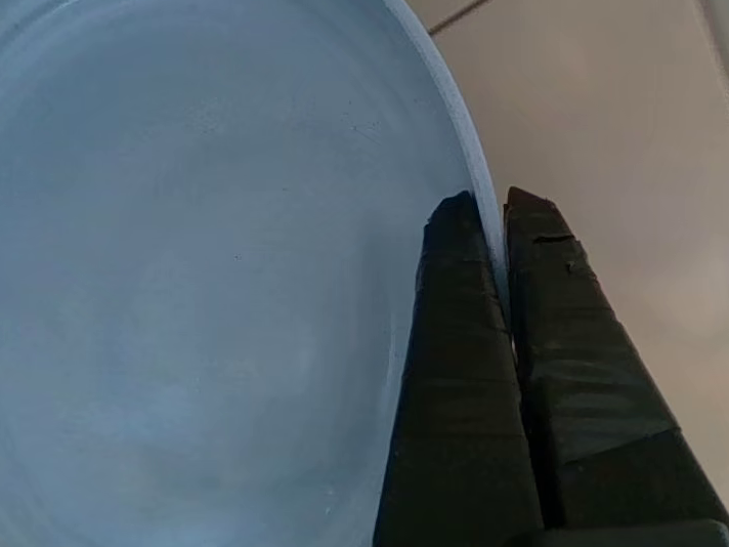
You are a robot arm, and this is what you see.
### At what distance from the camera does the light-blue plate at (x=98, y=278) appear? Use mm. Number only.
226

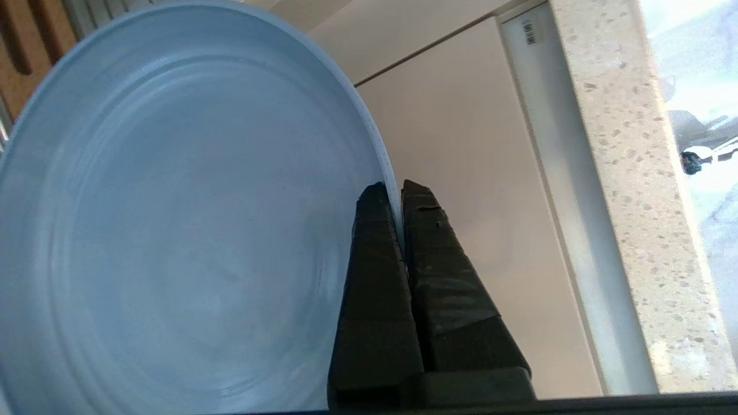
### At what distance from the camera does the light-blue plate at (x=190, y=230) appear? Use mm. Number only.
217

